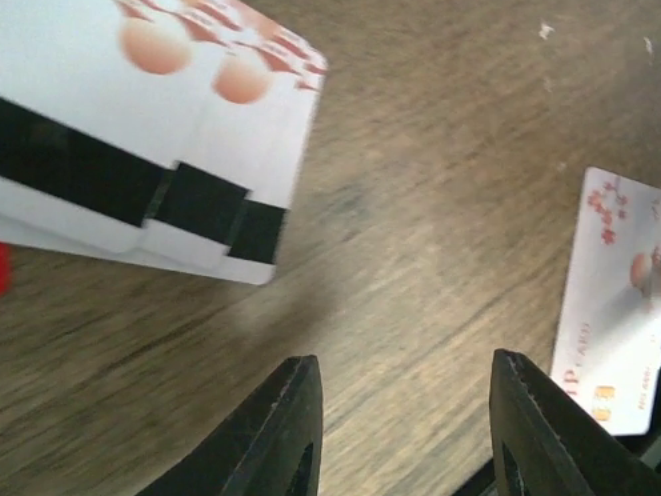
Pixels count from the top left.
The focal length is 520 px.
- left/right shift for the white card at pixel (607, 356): 6.7 centimetres to the right.
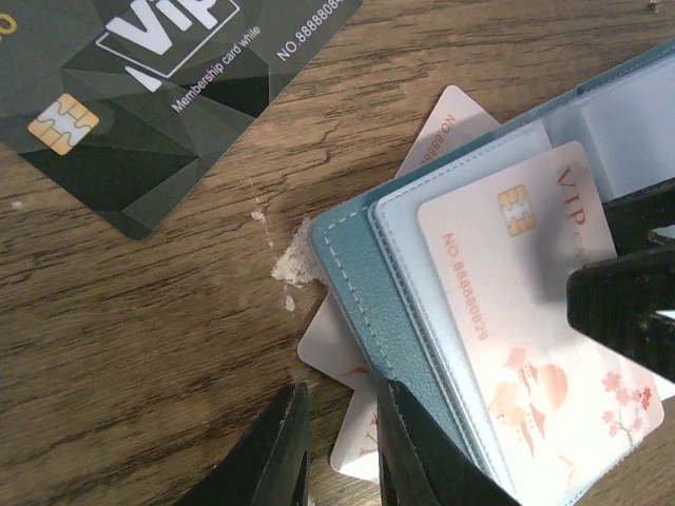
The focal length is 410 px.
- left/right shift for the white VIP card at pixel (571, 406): 6.0 centimetres to the right.
